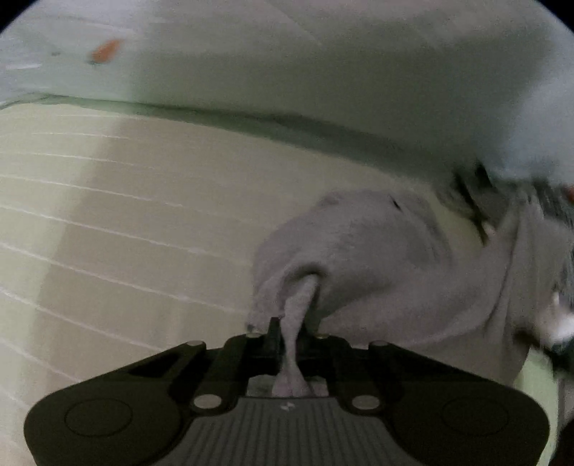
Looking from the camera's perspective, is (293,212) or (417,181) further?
(417,181)

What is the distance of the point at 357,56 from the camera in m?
0.22

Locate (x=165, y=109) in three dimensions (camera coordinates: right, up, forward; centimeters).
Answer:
(-17.4, 21.9, 31.0)

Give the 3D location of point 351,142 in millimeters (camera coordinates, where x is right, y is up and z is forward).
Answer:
(91, 174, 351)

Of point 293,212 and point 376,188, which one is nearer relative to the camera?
point 293,212

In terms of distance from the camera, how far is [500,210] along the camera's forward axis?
33.1 cm

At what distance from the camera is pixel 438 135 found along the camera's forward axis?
31.9 centimetres

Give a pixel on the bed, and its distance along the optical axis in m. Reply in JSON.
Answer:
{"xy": [107, 222], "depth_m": 0.216}

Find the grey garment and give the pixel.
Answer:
(359, 251)

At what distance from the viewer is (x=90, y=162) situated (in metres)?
0.24

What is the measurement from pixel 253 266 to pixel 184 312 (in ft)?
0.23

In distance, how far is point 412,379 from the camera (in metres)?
0.07

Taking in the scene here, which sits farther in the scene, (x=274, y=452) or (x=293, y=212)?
(x=293, y=212)

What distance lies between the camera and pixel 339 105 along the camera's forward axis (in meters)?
0.29

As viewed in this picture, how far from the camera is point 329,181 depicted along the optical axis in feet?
1.05

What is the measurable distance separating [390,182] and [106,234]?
1.186ft

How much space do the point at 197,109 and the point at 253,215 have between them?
200 millimetres

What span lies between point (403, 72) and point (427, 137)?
0.13m

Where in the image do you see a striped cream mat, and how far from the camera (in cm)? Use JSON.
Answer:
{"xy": [125, 214], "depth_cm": 22.5}

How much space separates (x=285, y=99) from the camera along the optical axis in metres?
0.29
